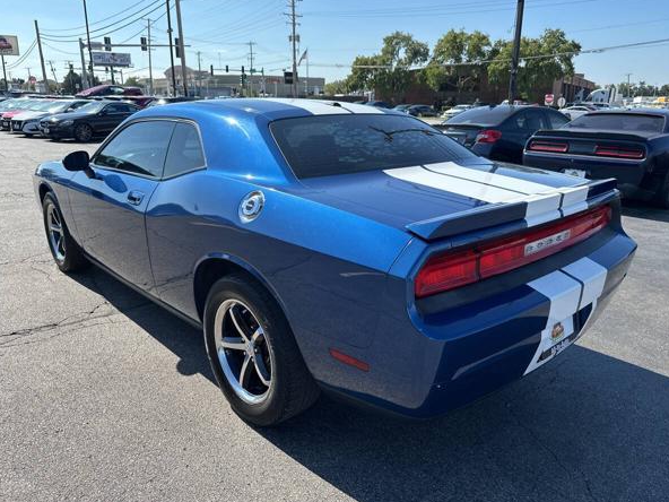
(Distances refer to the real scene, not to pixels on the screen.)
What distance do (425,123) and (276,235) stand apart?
1.95m

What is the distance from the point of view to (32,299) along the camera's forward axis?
412cm

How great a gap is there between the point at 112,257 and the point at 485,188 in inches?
102

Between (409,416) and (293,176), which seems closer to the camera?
(409,416)

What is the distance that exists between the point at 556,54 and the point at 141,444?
62.9 meters

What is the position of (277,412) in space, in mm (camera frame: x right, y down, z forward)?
(-264, 744, 2363)

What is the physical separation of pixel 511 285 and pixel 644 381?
5.37 ft

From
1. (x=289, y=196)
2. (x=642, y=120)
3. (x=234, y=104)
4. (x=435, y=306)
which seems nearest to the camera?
(x=435, y=306)

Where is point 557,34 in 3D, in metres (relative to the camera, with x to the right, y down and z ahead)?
(25.18, -24.42, 56.96)

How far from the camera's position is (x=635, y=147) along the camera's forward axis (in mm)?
6861

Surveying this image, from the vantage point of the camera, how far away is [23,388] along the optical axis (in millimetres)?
2876

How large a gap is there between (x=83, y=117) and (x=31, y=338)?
16.6 meters

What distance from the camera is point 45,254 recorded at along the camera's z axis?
525 cm

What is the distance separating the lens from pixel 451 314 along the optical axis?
72.2 inches

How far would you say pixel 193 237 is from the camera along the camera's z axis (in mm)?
2651

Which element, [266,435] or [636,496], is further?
[266,435]

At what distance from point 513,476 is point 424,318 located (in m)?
1.00

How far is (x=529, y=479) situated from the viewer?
2216mm

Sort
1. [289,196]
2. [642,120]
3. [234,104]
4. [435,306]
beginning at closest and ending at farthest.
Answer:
[435,306] < [289,196] < [234,104] < [642,120]

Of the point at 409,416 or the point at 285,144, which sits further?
the point at 285,144

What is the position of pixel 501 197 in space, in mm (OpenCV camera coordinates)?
(735, -237, 2234)

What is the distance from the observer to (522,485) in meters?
2.18

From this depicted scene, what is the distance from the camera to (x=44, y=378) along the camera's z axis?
298 cm
